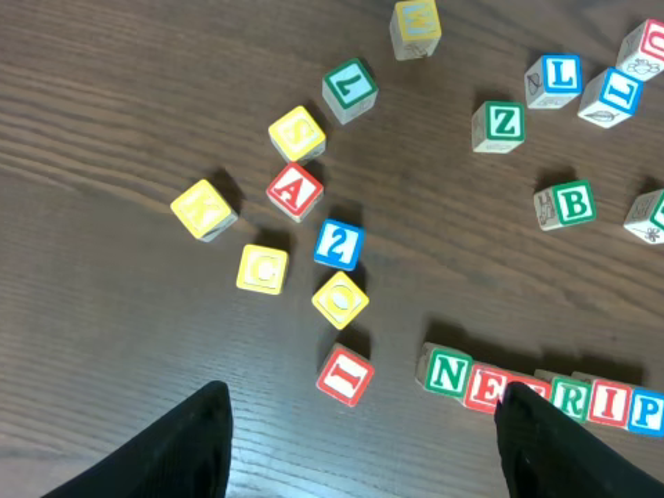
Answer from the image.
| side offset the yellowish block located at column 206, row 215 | 10.5cm left. |
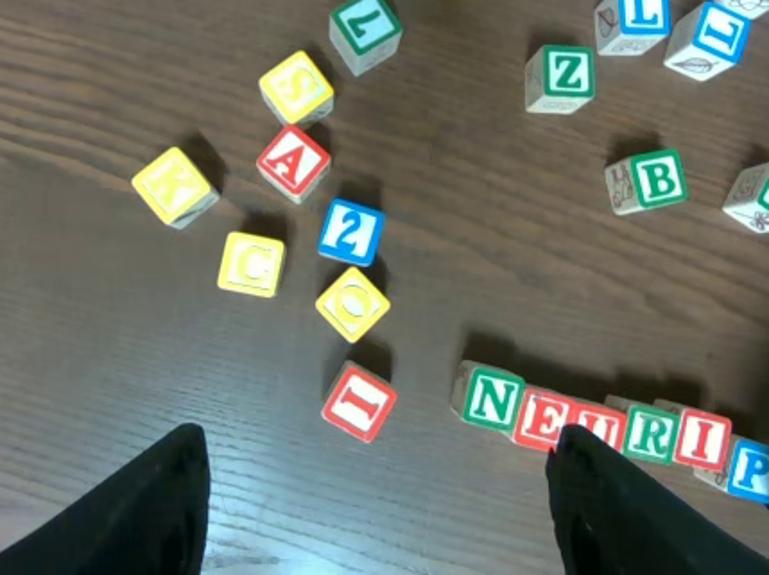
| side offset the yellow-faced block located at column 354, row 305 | 1.1cm left. |
